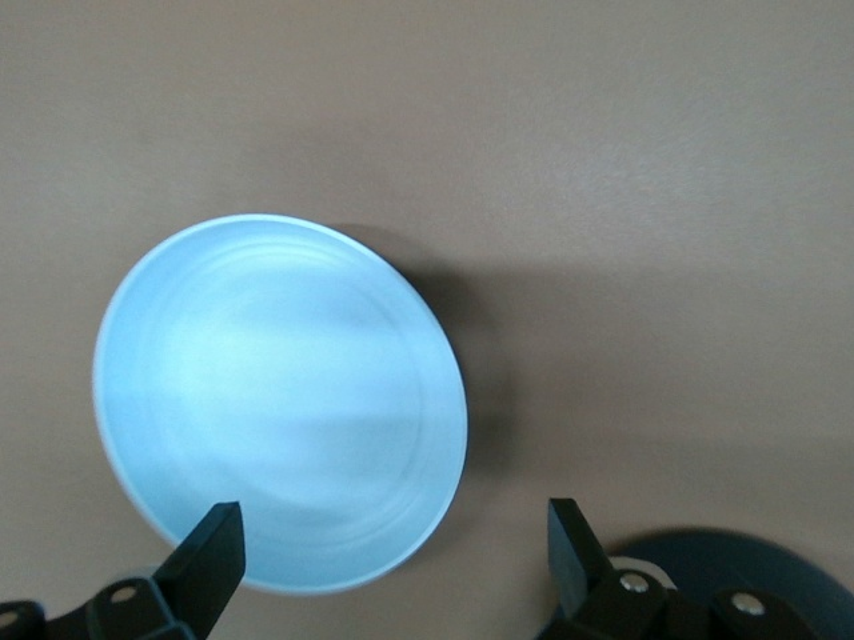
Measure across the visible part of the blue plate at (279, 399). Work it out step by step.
Actual size ≈ 20.0 cm
Edge pixels: (106, 308), (453, 494)
Size in the image = √((453 − 106)² + (494 − 308)²) = 394 px
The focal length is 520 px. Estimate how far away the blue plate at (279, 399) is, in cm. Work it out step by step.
Depth = focal length × actual size ÷ size in the image = 520 × 20.0 ÷ 394 = 26.4 cm
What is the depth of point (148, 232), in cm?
28.7
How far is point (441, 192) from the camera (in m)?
0.249
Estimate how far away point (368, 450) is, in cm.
27.4
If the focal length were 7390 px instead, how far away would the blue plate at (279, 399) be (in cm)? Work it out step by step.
Depth = focal length × actual size ÷ size in the image = 7390 × 20.0 ÷ 394 = 375.1 cm
